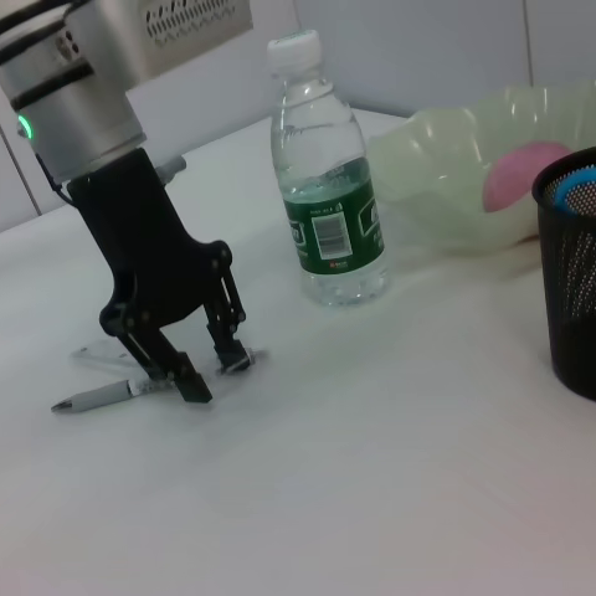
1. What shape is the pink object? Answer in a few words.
rounded, like an egg
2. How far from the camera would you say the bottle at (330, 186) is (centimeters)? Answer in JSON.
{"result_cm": 47.4}
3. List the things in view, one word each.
gripper, bottle, pen, bowl, holder, table
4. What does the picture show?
A robot gripper reaches down to a grey pen on a white table, near a water bottle, a pale green bowl and a black mesh holder.
